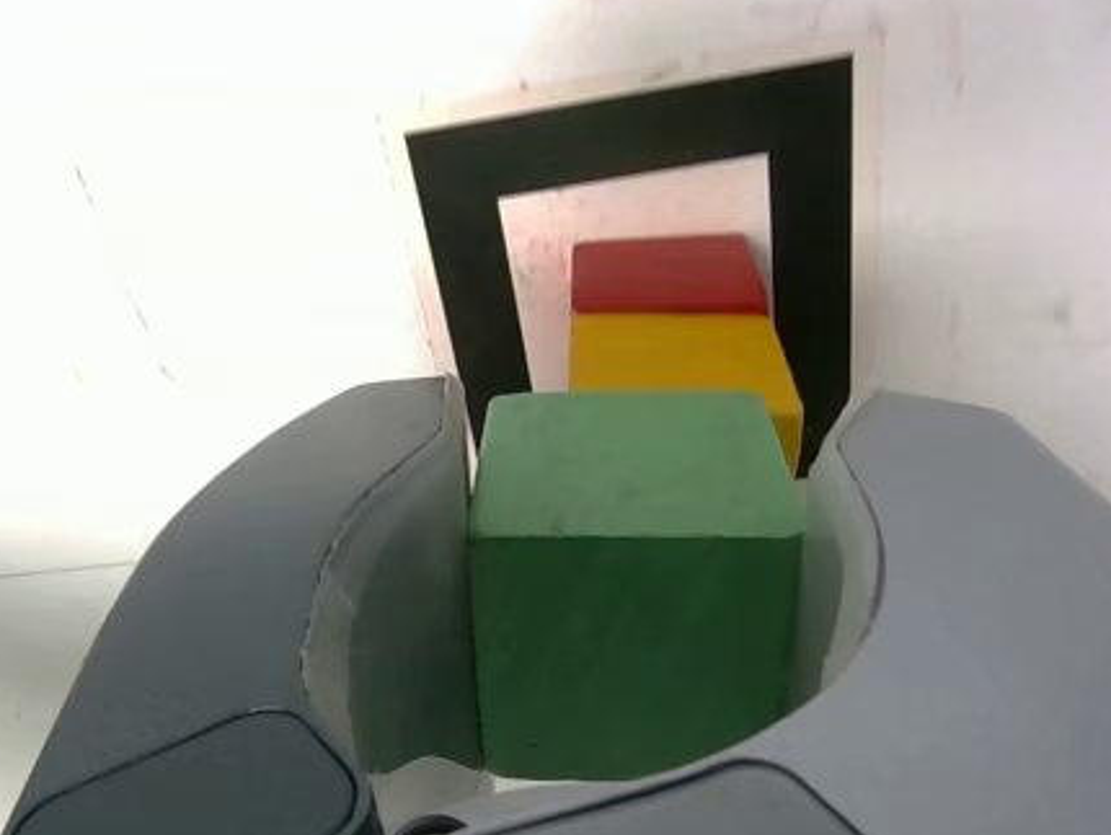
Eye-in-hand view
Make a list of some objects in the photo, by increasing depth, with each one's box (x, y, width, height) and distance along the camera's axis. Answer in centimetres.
- yellow block: [568, 313, 233, 157]; 19.6 cm
- red block: [571, 235, 196, 80]; 21.8 cm

